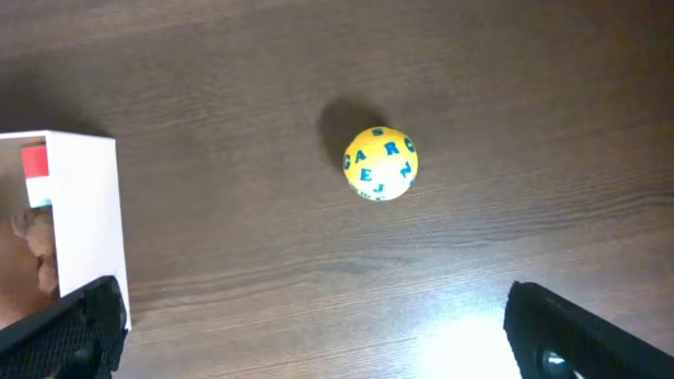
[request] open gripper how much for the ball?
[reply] 63 mm
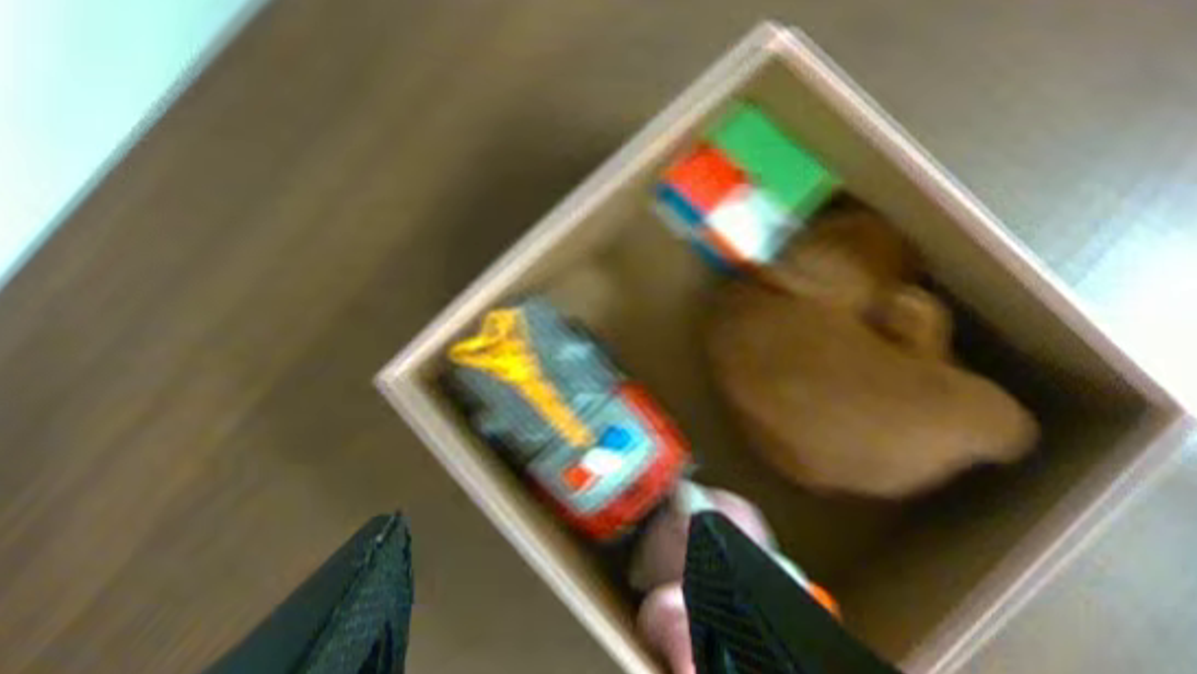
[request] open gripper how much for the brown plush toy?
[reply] 85 mm
